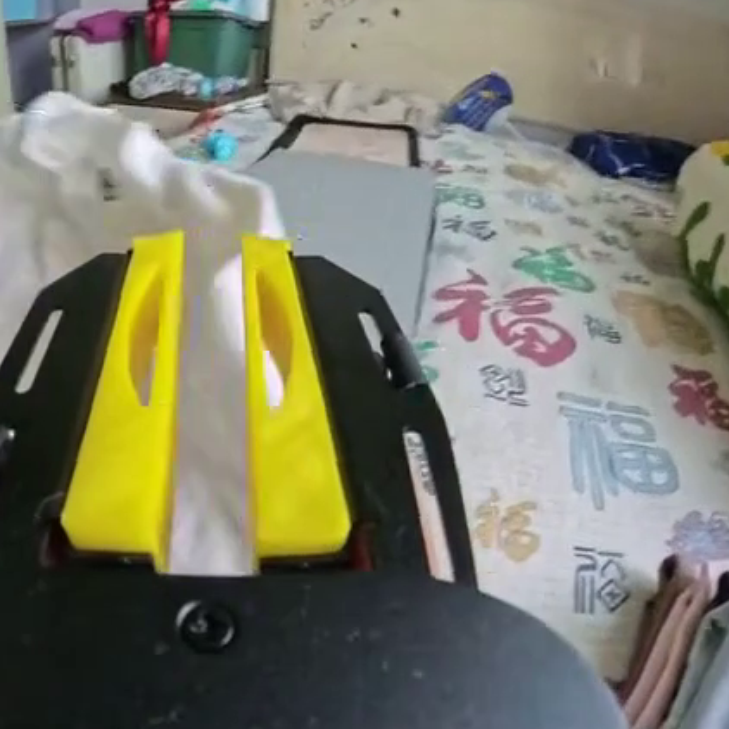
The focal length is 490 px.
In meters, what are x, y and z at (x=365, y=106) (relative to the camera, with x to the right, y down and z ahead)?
(0.050, -1.095, 1.948)

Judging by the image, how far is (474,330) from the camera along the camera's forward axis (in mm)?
867

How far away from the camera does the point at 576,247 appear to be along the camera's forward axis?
1.23m

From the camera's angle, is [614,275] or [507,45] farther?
[507,45]

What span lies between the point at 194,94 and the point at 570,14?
1861mm

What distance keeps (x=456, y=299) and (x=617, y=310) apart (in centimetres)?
37.8

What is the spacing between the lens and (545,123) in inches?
83.82

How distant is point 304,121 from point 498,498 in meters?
1.73

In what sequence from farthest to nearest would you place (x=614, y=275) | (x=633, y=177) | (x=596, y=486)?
(x=633, y=177), (x=614, y=275), (x=596, y=486)

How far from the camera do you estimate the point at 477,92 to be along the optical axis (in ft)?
6.76

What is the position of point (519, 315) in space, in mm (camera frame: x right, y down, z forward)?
(294, -82, 931)

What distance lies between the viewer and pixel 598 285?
108.2cm

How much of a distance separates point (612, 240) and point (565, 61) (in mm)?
1262

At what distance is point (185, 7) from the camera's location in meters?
1.84

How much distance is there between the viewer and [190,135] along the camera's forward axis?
5.279ft

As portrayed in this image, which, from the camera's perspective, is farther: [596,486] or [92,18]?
[92,18]

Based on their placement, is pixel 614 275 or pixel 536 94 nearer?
pixel 614 275

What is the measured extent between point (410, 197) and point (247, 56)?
159.4cm

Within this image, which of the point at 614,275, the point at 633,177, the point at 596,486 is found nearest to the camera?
the point at 596,486

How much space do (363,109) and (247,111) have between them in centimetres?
51.9

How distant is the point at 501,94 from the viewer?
203.9 cm

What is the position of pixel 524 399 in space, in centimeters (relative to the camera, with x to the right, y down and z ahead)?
(24.2, 5.8, 75.1)

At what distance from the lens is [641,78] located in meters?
1.95
